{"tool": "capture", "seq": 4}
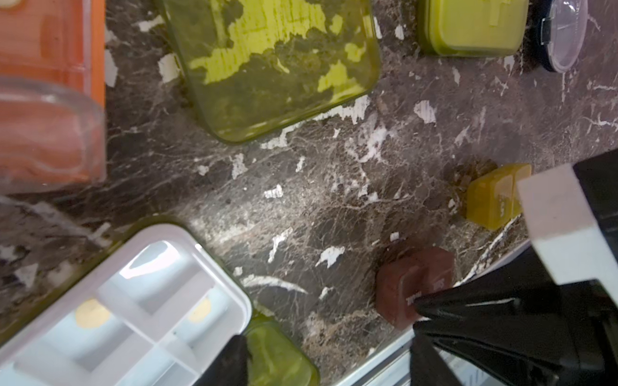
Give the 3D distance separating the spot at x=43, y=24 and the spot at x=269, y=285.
Approx. 13.6 centimeters.
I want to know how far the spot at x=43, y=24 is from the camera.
Approx. 9.5 centimeters.
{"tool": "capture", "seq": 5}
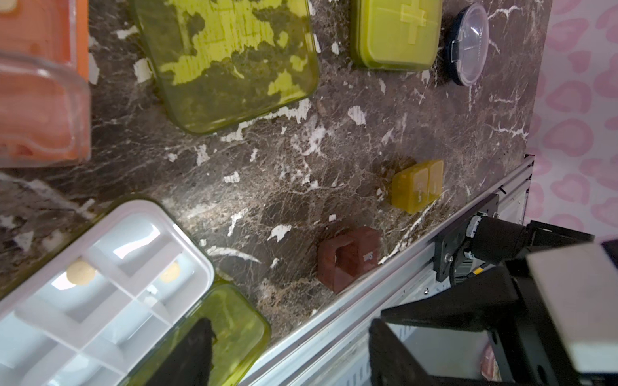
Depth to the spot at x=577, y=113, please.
Approx. 55.8 centimeters.
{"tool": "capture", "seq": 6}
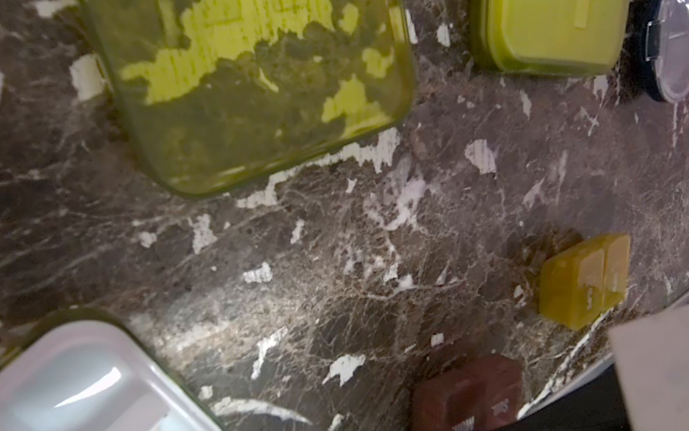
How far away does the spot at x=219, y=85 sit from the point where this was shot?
Approx. 14.1 centimeters.
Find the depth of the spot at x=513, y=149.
Approx. 22.7 centimeters.
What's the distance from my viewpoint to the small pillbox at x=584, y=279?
Approx. 24.0 centimeters.
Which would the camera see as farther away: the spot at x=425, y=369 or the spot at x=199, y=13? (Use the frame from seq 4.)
The spot at x=199, y=13.
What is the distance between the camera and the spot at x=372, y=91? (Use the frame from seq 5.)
Approx. 23.0 centimeters.
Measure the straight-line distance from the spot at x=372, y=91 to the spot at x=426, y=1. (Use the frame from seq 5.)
Approx. 7.6 centimeters.
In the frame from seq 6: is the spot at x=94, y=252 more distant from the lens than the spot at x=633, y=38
No.
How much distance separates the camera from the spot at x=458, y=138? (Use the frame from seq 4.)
Approx. 23.5 centimeters.
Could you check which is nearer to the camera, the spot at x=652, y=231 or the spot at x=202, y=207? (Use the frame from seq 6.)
The spot at x=202, y=207.
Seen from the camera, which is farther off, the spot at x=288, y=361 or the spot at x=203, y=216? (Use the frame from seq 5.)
The spot at x=288, y=361.
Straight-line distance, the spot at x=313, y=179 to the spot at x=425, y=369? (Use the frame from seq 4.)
Approx. 10.8 centimeters.
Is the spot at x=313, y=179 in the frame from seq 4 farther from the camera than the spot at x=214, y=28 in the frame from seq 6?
Yes.
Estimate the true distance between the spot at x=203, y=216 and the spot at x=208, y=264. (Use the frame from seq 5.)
Approx. 2.6 centimeters.
